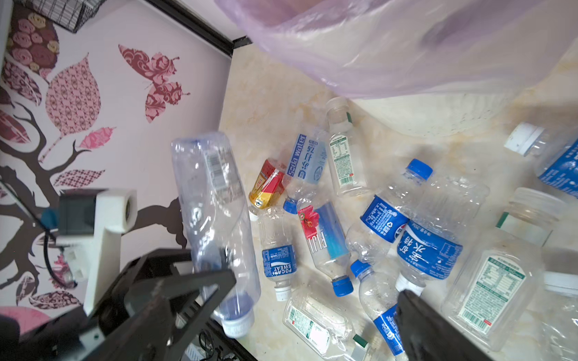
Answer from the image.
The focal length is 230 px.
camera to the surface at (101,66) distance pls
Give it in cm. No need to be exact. 51
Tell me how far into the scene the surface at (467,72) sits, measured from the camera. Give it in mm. 136
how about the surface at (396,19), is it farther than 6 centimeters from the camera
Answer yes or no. Yes.
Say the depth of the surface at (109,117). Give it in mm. 536
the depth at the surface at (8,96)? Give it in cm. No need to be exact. 41
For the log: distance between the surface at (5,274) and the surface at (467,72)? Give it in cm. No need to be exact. 77
